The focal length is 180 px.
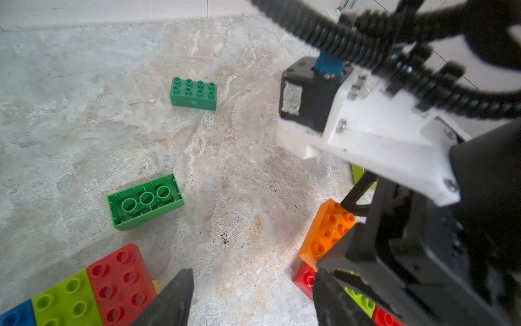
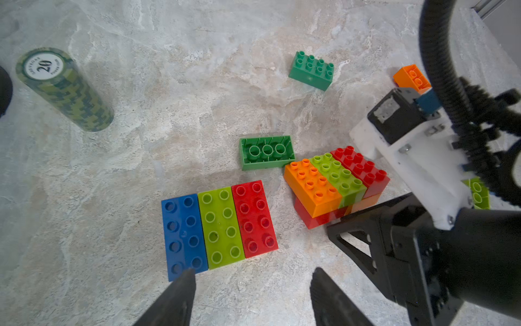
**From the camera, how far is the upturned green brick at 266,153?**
22.1 centimeters

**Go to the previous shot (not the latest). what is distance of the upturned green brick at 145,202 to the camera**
18.7 centimeters

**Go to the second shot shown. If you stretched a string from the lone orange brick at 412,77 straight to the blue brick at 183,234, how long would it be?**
39.8 centimeters

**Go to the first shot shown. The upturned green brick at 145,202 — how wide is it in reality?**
3.6 centimeters

